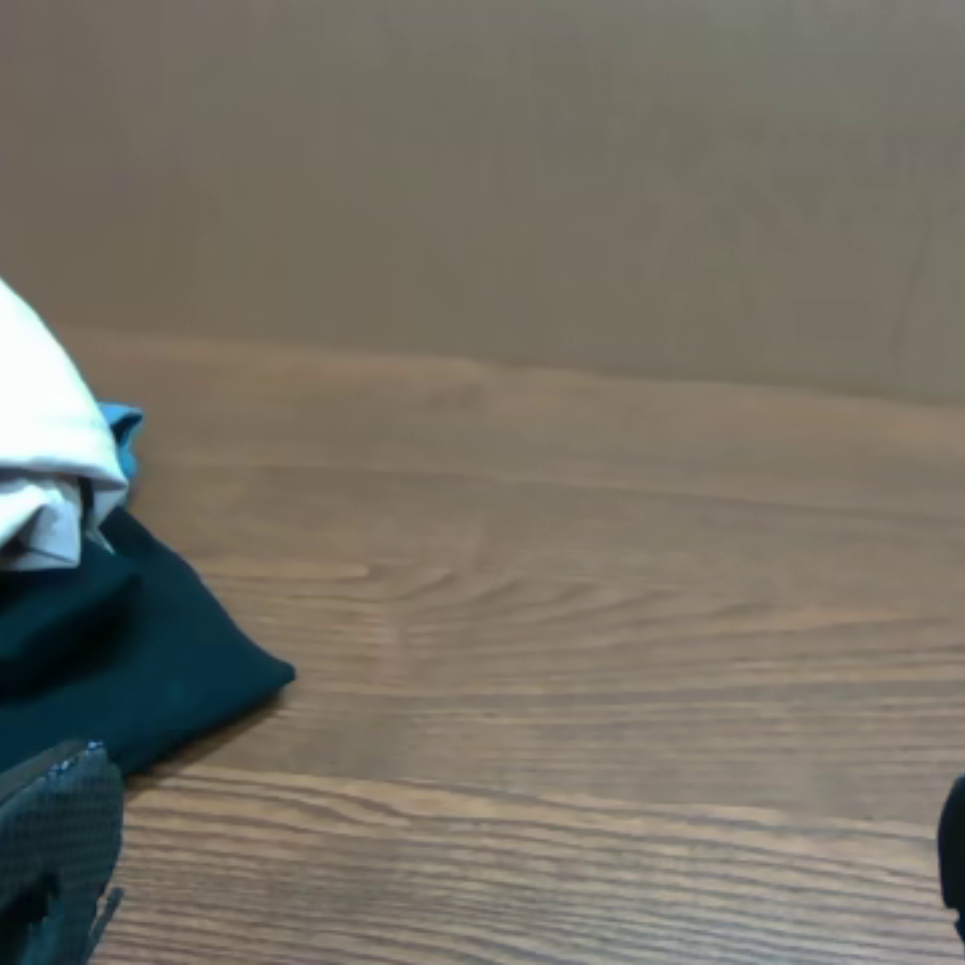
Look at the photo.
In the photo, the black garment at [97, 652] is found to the left of the gripper.
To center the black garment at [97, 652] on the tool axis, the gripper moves 14.8 cm left and 10.6 cm down.
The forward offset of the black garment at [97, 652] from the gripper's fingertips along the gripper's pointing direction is 16.5 cm.
